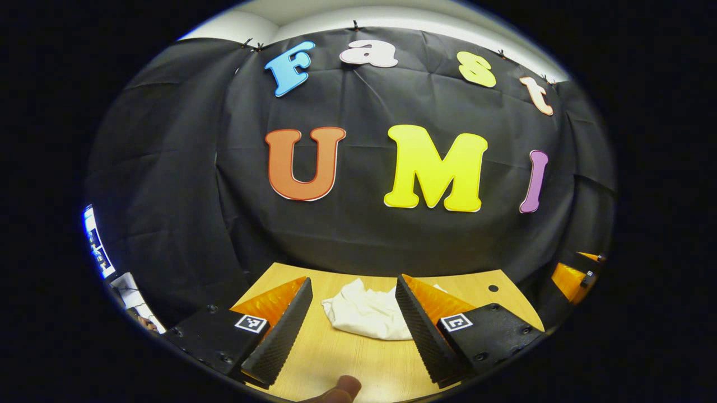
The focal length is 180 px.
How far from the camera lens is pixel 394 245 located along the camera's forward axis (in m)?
0.45

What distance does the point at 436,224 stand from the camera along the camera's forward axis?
426 mm

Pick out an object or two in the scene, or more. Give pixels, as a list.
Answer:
- white garment (367, 313)

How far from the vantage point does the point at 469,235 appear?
0.42 metres
